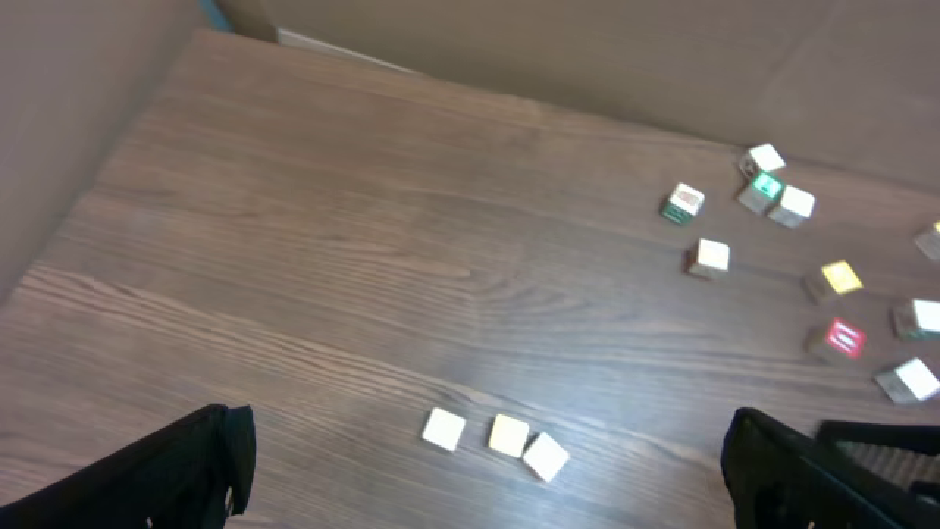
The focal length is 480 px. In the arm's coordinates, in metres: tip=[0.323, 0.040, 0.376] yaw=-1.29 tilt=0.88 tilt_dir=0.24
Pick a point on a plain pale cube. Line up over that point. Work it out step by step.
Plain pale cube: pixel (445, 425)
Where the gripper would land: (452, 468)
Error right in the image ≈ -0.007 m
Error up in the image ≈ 0.035 m
Image right, in the arm's axes = (cos(yaw), sin(yaw)) = (cos(-1.29), sin(-1.29)) = (0.277, -0.961)
Image up, in the arm's axes = (-sin(yaw), cos(yaw)) = (0.961, 0.277)
Move = error right · image right + error up · image up = -0.007 · (0.277, -0.961) + 0.035 · (0.961, 0.277) = (0.032, 0.016) m
Target = tip + move = (0.323, 0.040) + (0.032, 0.016) = (0.355, 0.056) m
Distance to move = √(0.032² + 0.016²) = 0.036 m
Lined up before moving (within 0.02 m)? 0.036 ≥ 0.02, so no
